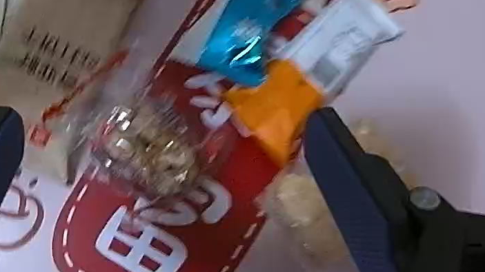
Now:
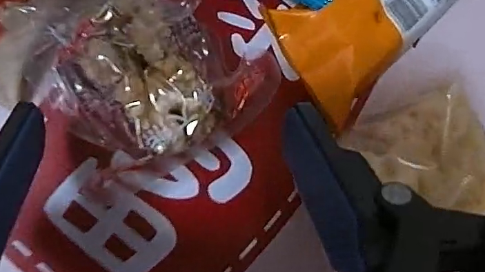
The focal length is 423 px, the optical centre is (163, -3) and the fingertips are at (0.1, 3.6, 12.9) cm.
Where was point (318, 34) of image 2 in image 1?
[260, 103]
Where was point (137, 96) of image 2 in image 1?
[144, 163]
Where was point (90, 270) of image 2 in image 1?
out of view
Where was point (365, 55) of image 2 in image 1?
[295, 111]
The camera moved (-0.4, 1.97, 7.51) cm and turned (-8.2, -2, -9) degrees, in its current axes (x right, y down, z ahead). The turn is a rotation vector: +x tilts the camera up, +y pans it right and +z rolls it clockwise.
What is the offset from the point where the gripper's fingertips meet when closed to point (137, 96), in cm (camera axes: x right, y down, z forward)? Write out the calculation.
Same point in image 1: (144, 163)
Lens distortion: small
Corrected for the turn = (144, 163) rotated by (8.2, 2, 9) degrees = (139, 93)
Shift in y = 93 - 96 = -3 px, too small to triangulate
Depth ≈ 11.7 cm
Right of the camera = (x - centre x) * depth / focal length = (137 - 163) * 11.7 / 423 = -0.7 cm
Down from the camera = (y - centre y) * depth / focal length = (96 - (-3)) * 11.7 / 423 = 2.7 cm
From the fingertips = (right, down, depth) - fingertips = (-0.7, 2.7, 11.7) - (0.1, 3.6, 12.9) = (-0.8, -0.9, -1.2) cm
Would closing now pinch that exact spot? maybe
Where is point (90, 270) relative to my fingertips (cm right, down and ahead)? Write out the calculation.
Same point in image 1: out of view, so can't triangulate
Depth ≈ 12.0 cm
Right of the camera ≈ -2.5 cm
Down from the camera ≈ 9.3 cm
From the fingertips = (right, down, depth) - fingertips = (-2.5, 9.3, 12.0) - (0.1, 3.6, 12.9) = (-2.6, 5.7, -0.9) cm
Would closing now pinch that exact spot? no
